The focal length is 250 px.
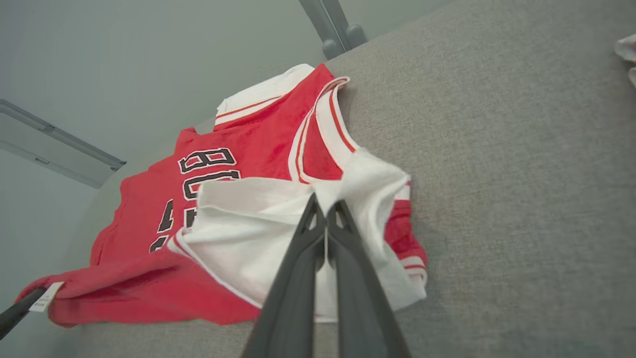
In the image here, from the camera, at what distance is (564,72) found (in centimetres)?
14.7

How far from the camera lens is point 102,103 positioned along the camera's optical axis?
68.6 cm

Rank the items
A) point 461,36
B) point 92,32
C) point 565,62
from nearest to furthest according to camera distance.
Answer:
point 565,62, point 461,36, point 92,32

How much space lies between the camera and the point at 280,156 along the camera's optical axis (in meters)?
0.235

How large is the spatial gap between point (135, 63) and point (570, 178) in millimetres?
791

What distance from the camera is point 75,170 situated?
2.636 ft

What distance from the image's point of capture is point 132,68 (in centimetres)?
59.6

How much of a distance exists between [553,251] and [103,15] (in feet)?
2.522

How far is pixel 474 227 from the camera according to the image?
0.131m

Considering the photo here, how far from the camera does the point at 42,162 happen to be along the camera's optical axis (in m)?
0.731

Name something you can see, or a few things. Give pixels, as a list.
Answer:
- sleeve (248, 229)

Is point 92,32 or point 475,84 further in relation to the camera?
point 92,32

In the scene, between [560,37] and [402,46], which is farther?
[402,46]

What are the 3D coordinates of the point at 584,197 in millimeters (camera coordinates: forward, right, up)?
(113, 131, -9)

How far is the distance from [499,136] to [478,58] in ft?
0.251

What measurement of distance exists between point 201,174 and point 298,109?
12.0 cm

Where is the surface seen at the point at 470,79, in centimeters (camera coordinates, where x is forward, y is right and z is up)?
(17.8, 11.4, 7.4)

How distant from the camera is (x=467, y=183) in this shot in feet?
0.471
